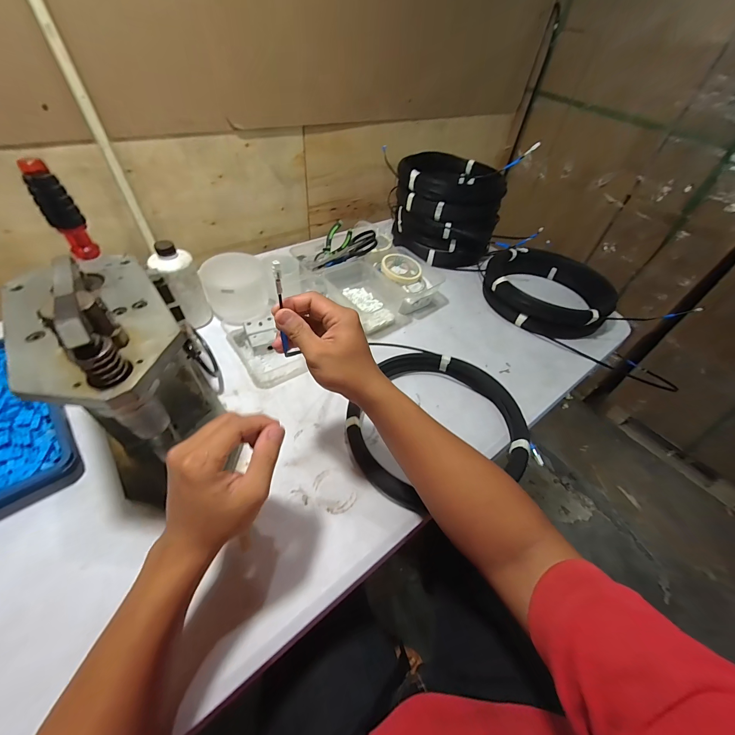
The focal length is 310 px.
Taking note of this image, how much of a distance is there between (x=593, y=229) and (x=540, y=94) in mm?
526

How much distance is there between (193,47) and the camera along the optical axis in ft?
1.950

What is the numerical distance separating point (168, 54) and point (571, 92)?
121.7 cm

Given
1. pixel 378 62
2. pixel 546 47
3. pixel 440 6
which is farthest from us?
pixel 440 6

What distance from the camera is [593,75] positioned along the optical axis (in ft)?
3.303

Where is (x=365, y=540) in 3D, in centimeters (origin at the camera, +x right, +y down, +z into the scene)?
(-0.2, 21.9, 39.2)

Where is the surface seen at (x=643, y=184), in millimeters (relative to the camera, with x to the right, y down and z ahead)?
(895, -593, 1008)

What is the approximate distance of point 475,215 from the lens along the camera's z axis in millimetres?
923

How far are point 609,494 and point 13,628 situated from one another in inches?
61.03

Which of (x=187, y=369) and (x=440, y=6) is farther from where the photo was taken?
(x=440, y=6)

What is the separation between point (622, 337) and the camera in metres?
0.715

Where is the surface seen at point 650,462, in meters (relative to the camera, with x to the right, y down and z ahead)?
(1.169, 0.392, 1.283)

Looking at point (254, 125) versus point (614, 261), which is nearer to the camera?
point (254, 125)

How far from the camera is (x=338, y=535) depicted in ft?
1.296

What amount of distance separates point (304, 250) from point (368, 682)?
79.9cm

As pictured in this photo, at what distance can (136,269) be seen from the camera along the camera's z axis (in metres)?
0.384

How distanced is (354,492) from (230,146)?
0.830m

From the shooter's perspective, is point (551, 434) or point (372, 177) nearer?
point (372, 177)

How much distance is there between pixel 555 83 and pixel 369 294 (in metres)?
1.115

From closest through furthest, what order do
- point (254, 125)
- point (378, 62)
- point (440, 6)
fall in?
point (254, 125) < point (378, 62) < point (440, 6)

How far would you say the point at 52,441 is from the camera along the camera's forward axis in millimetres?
434

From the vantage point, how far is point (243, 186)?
2.684ft

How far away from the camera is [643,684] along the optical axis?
197mm
